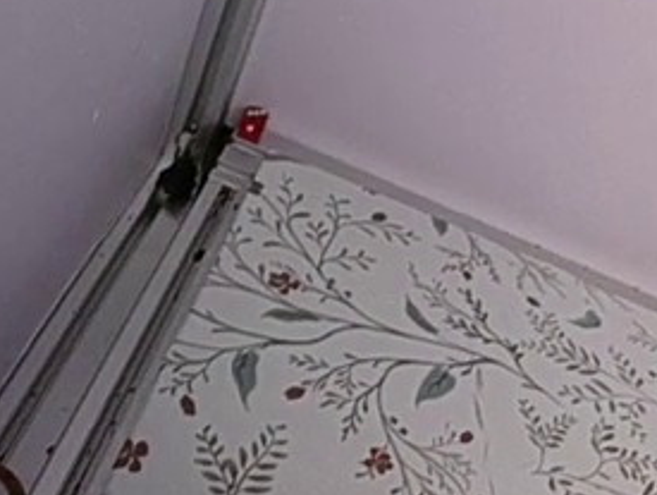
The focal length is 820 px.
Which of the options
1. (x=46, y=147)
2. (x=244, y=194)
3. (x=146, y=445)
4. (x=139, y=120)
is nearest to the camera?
(x=46, y=147)

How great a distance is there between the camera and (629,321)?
488mm

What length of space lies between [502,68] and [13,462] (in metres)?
0.347

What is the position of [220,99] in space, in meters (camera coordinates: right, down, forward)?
(-0.067, -0.092, 0.500)

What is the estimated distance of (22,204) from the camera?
28.1 centimetres

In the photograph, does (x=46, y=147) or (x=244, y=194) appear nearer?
(x=46, y=147)

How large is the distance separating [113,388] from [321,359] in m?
0.099

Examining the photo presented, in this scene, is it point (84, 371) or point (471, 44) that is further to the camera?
point (471, 44)

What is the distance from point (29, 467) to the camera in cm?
31.8

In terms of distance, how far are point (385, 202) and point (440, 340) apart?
4.24 inches

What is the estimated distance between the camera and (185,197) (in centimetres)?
46.9

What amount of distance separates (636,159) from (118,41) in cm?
33.5

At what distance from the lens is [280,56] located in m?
0.496

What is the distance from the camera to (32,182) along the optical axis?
28.2 cm

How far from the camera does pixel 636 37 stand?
448 millimetres

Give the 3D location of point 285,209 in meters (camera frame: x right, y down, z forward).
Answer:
(-0.024, -0.021, 0.450)

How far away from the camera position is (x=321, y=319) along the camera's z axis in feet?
1.302

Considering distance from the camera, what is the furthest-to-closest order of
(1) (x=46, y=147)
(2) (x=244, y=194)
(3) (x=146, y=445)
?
(2) (x=244, y=194) → (3) (x=146, y=445) → (1) (x=46, y=147)

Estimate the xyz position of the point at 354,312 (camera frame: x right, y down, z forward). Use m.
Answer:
(0.013, 0.032, 0.409)

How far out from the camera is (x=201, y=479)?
1.004 ft

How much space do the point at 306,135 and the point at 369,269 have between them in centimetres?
12.7

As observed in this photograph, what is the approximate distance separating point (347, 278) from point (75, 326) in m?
0.141
